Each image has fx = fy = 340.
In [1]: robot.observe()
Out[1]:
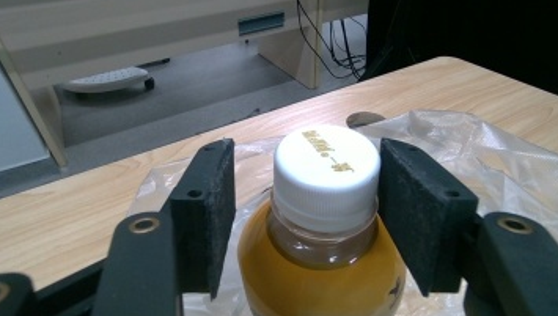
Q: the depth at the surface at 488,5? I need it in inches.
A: 48.4 inches
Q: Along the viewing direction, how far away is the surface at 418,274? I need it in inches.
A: 3.2 inches
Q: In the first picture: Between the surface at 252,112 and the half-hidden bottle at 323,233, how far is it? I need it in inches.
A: 59.8 inches
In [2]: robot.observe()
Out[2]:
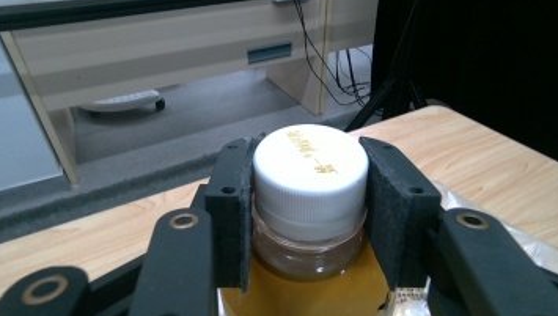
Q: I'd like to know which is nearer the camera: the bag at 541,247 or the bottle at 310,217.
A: The bottle
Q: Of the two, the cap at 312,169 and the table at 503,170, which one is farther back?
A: The table
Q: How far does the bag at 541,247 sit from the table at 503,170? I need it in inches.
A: 5.6 inches
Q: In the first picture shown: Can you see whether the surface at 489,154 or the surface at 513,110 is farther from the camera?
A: The surface at 513,110
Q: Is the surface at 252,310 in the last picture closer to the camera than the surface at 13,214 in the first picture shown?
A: Yes
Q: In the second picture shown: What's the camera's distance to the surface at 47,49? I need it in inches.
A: 43.0 inches
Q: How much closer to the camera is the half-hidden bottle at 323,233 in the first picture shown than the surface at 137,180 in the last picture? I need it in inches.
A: 51.2 inches
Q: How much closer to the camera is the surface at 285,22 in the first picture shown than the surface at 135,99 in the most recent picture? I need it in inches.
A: 10.9 inches
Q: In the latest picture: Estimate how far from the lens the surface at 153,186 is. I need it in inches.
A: 53.3 inches
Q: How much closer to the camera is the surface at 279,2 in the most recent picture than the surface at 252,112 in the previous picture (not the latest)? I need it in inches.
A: 8.3 inches
